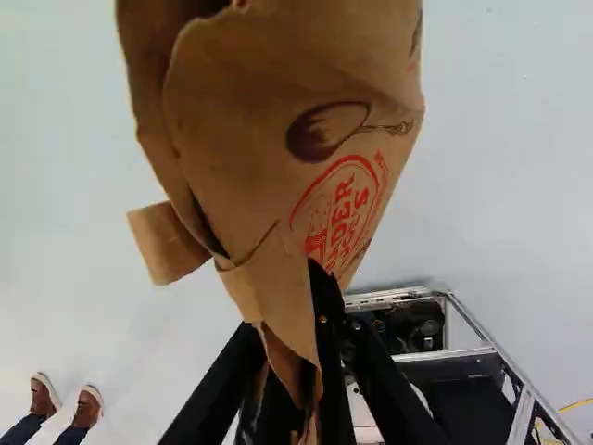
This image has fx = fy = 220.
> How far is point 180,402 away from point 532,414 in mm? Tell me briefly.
Looks like 1371 millimetres.
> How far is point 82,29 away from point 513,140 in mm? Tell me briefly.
Looks like 1301 millimetres.
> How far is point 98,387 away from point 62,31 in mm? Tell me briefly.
Looks like 1568 millimetres.
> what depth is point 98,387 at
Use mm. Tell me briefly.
I'd say 1122 millimetres.
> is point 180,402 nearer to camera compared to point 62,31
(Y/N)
N
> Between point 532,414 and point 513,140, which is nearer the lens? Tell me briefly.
Point 532,414, I think.
